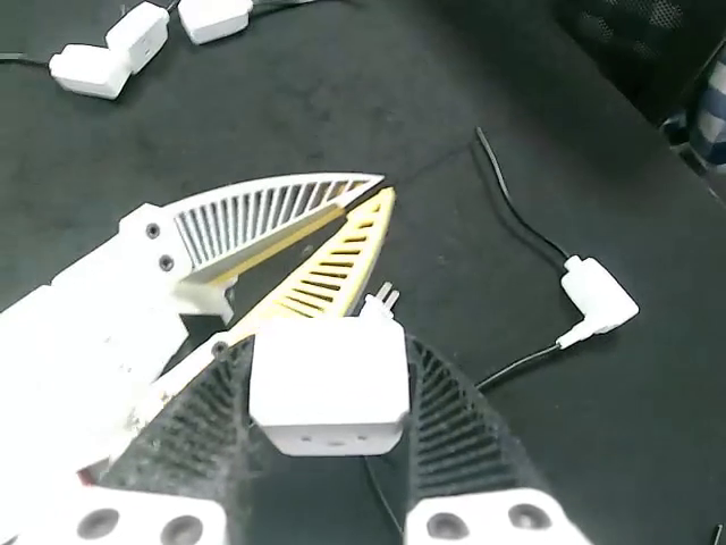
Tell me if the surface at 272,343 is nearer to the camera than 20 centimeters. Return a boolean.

True

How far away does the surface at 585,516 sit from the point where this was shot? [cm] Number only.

33.8

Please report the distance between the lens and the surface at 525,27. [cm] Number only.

47.0

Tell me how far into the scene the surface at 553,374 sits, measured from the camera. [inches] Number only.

14.4

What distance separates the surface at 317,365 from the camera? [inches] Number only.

4.4

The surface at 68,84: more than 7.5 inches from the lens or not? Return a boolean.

True

